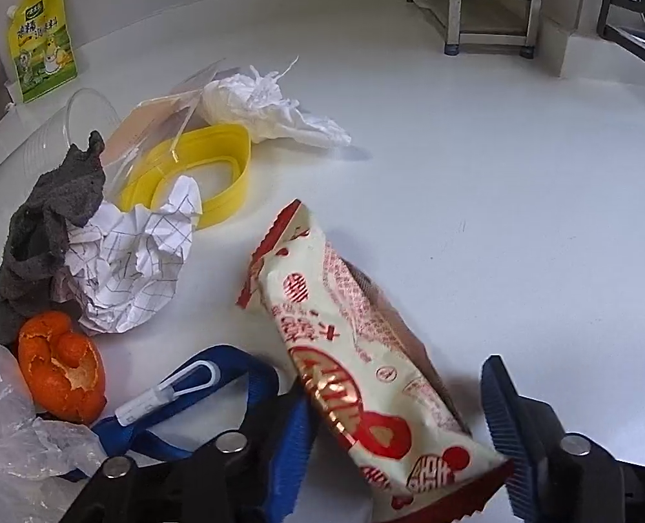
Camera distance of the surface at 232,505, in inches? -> Around 2.5 inches.
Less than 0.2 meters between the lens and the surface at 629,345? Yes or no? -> Yes.
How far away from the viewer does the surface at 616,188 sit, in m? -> Around 0.165 meters.
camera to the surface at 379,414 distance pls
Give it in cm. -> Around 9.4 centimeters.
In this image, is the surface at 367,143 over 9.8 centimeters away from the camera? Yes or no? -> Yes.
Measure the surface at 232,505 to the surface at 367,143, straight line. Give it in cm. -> Around 18.9 centimeters.
